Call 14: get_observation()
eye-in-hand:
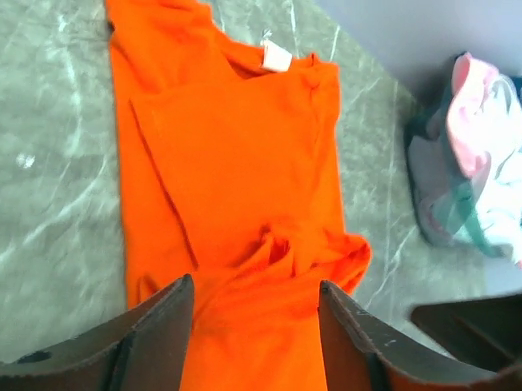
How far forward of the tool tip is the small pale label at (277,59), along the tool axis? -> 23.5cm.
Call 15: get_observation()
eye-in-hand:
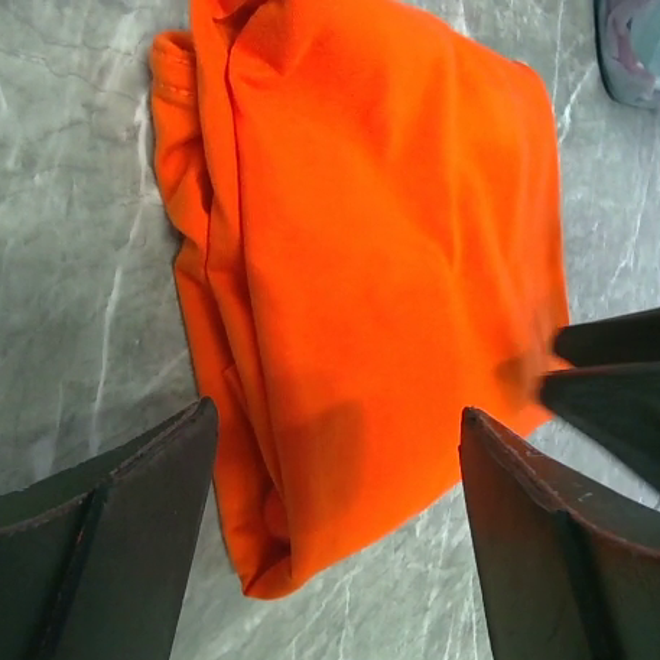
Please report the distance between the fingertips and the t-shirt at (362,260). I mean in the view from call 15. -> 6.1cm.
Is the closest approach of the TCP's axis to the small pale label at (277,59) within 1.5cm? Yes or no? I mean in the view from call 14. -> No.
